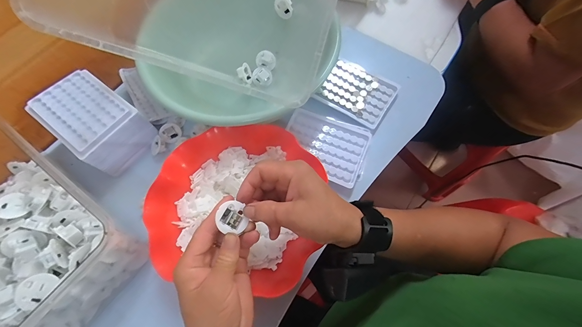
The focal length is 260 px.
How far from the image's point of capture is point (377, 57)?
483 mm

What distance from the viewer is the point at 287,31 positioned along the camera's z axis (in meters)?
0.434

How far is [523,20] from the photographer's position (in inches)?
18.21

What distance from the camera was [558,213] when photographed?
0.588 metres

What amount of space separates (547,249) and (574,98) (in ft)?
1.557

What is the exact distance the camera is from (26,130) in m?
0.403

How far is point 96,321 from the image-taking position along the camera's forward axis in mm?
331

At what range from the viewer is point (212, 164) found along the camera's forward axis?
0.377 meters

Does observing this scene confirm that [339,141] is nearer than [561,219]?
Yes

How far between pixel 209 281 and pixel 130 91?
1.171 feet

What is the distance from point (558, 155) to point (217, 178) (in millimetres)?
1310

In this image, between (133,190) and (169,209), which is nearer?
(169,209)

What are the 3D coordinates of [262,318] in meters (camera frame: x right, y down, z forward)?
(-0.037, 0.200, 0.336)

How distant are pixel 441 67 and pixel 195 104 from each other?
19.95 inches

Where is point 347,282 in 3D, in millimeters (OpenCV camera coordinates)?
(55, 115, 252)

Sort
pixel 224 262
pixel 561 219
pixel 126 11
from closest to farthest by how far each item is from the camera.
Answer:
1. pixel 224 262
2. pixel 126 11
3. pixel 561 219

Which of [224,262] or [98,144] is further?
[98,144]

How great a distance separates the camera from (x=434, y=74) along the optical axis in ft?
1.487

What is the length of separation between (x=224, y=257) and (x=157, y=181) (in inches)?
6.47

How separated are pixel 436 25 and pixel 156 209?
650 millimetres

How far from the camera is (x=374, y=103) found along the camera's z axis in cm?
43.5

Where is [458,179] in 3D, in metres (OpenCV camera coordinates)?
(0.617, 0.057, 0.962)

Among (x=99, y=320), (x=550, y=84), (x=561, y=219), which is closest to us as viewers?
(x=99, y=320)
